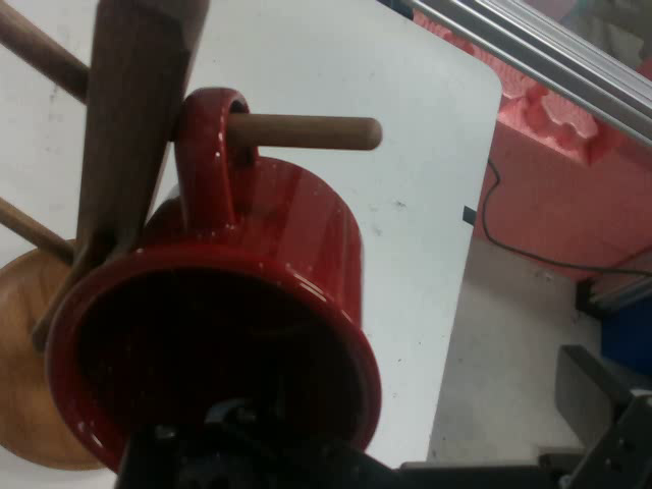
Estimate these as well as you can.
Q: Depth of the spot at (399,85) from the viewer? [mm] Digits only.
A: 636
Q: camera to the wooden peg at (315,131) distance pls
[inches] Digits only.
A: 6.6
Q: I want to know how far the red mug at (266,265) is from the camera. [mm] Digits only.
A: 158
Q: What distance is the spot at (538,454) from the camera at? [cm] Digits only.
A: 118.2
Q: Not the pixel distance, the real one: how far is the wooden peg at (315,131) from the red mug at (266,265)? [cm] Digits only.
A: 4.0
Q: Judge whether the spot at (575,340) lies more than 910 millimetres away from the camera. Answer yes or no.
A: Yes
